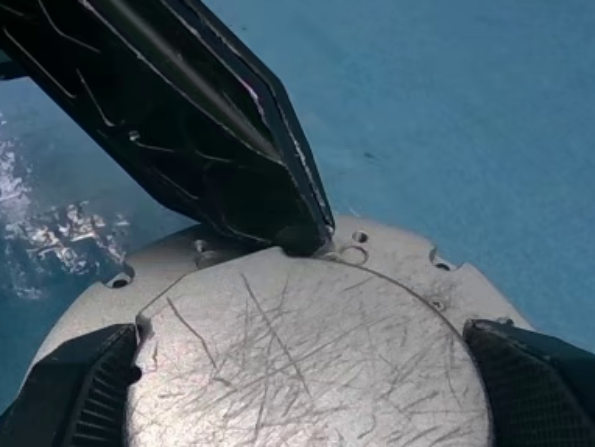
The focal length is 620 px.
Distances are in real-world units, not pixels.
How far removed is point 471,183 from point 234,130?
0.136 m

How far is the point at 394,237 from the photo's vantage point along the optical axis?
119 millimetres

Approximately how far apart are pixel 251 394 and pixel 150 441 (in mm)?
16

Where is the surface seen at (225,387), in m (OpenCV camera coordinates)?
(-0.011, 0.024, 0.090)

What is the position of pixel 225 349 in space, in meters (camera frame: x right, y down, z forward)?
(-0.011, 0.020, 0.095)

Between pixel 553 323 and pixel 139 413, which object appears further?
pixel 553 323

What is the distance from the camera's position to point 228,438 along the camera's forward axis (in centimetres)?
8.4

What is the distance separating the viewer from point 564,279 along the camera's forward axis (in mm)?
195

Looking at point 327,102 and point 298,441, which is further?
point 327,102

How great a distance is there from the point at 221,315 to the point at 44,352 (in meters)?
0.030

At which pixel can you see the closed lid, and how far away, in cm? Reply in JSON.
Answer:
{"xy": [310, 416], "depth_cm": 8.7}

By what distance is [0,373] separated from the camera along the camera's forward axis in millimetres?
148

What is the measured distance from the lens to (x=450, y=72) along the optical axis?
269 mm

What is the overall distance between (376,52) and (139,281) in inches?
7.70

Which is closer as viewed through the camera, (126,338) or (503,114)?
(126,338)

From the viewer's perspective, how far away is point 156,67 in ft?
0.337

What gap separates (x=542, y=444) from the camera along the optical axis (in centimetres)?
7.9

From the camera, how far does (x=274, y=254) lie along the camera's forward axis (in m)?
0.110
